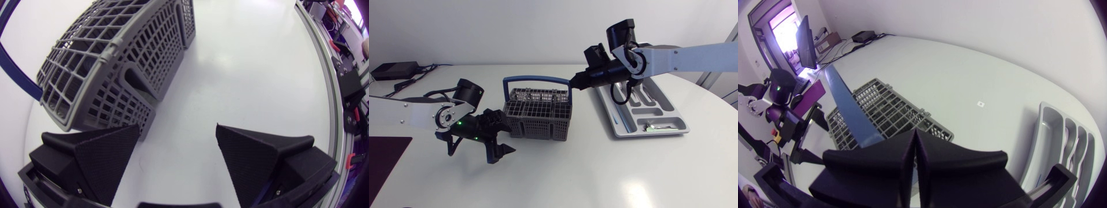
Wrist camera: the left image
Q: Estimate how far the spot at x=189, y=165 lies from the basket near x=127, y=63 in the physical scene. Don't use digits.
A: Thirteen centimetres.
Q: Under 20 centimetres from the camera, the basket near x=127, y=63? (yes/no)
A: Yes.
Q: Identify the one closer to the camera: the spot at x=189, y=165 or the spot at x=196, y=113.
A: The spot at x=189, y=165.
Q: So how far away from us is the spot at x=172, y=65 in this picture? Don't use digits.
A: Seventeen centimetres.
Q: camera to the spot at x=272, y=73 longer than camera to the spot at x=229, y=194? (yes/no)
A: Yes.
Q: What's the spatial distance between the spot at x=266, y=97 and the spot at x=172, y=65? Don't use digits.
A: Fourteen centimetres.
